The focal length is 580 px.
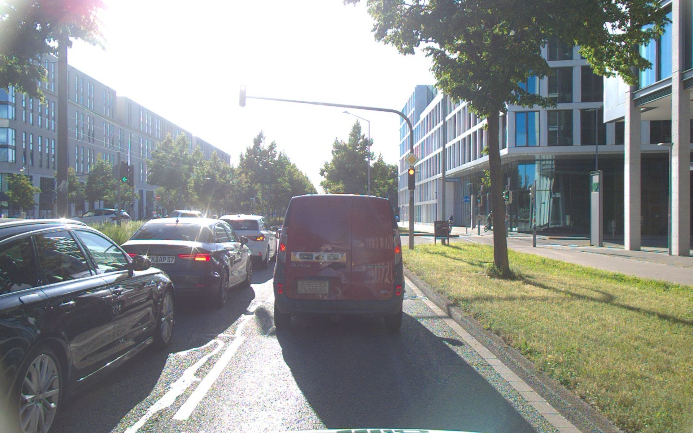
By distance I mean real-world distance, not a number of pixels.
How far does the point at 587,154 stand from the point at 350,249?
156 feet

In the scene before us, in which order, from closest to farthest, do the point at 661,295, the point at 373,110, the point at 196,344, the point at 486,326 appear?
the point at 196,344
the point at 486,326
the point at 661,295
the point at 373,110

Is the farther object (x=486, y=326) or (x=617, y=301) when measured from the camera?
(x=617, y=301)

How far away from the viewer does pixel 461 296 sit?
10.00 meters

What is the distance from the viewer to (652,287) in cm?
1307

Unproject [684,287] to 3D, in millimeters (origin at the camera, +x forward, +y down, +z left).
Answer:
(13364, 1619, -7614)

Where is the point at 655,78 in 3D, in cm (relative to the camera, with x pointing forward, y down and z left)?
(2709, -594, -1408)

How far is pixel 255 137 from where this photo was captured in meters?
69.6

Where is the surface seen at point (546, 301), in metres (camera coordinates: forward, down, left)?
(9.56, 1.39, -3.19)

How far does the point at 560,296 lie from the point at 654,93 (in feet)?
69.6

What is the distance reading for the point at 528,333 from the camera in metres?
6.90

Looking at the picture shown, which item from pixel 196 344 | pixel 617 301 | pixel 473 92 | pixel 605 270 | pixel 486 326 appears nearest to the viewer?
pixel 196 344

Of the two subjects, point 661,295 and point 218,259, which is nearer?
point 218,259

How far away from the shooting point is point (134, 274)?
5.42 meters

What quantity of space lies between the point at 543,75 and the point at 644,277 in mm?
6181

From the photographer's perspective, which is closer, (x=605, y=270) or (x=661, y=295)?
(x=661, y=295)

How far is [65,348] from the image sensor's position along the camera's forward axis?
4.00 metres

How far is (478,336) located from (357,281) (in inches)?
67.5

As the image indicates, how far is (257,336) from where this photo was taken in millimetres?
7395

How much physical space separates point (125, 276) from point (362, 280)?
300 cm

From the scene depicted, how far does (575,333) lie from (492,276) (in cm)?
651

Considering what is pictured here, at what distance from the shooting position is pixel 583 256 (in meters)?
24.2

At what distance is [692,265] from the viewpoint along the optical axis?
19.4 m
